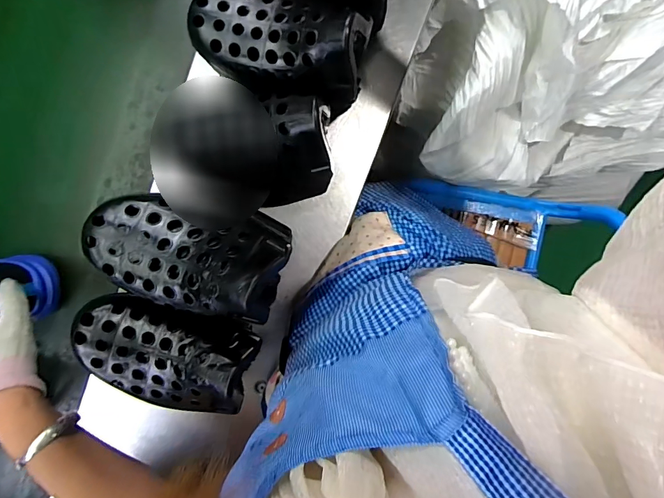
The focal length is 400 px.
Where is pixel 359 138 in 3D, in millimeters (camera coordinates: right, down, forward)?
(31, -131, 470)

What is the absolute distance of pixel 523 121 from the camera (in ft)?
1.920

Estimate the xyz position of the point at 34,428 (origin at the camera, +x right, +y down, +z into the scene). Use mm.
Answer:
(-270, 163, 342)

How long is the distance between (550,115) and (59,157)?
78.0 cm

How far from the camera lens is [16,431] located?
0.333 metres

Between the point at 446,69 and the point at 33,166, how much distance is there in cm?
68.8

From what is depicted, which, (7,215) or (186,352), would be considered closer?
(186,352)

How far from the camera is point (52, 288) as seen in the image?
460mm

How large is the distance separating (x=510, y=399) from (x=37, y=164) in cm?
76.8

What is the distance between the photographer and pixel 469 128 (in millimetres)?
521

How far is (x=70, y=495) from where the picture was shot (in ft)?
1.199

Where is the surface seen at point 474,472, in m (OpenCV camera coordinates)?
(0.057, 0.090, 0.164)

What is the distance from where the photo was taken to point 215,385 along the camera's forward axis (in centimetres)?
28.4

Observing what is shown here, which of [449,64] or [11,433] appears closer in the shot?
[11,433]

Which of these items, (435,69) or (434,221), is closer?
(434,221)

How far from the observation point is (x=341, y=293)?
0.423m

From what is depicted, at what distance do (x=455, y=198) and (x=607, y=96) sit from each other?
10.19 inches

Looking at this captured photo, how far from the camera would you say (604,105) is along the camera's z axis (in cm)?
61.5

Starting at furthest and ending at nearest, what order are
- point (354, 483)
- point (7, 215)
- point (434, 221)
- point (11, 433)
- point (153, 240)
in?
point (7, 215), point (434, 221), point (11, 433), point (153, 240), point (354, 483)

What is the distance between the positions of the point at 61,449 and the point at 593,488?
15.95 inches

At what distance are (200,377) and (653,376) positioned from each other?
25.9 cm

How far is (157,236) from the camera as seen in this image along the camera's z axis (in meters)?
0.278

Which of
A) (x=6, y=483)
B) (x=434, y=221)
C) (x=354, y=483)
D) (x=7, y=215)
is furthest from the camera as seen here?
(x=7, y=215)
